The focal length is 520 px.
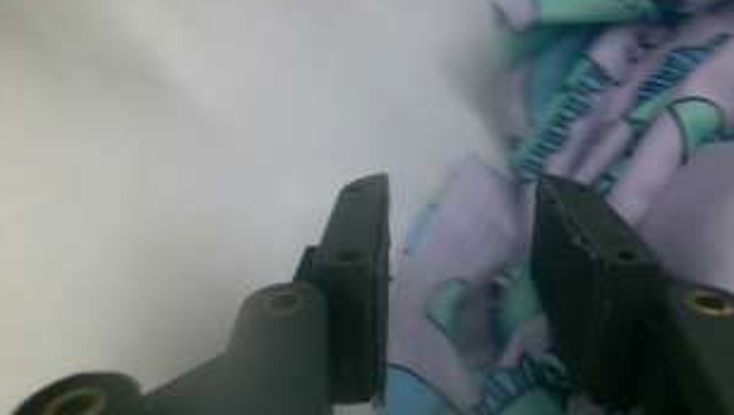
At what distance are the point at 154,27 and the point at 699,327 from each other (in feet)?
0.482

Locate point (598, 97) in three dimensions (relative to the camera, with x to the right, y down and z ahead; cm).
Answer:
(5.4, -2.6, 11.6)

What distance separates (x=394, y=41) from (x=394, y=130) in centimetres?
3.1

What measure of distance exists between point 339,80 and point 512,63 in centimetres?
4.8

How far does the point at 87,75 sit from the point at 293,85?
53mm

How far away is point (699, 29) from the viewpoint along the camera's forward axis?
120 millimetres

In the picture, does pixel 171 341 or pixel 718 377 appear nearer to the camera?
pixel 718 377

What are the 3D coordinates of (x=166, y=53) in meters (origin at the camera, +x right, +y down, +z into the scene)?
(-0.054, -0.042, 0.145)

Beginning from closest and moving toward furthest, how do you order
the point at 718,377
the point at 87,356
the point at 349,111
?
1. the point at 718,377
2. the point at 87,356
3. the point at 349,111

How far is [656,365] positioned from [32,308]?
118 mm

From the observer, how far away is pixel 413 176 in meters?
0.135

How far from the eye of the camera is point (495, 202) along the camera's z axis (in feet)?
0.393

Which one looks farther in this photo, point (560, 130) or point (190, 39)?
point (190, 39)

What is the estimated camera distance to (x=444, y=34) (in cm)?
15.6

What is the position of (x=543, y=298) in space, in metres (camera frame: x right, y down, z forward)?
(0.031, 0.016, 0.091)

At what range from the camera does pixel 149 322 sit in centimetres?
11.6

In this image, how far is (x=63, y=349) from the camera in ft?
0.370

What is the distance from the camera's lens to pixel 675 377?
0.202 feet

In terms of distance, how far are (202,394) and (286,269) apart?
5.9cm

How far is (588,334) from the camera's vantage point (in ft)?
0.243

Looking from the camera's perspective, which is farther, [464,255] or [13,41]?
[13,41]

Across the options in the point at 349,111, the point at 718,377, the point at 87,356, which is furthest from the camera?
the point at 349,111

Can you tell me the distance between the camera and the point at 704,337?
0.193 ft
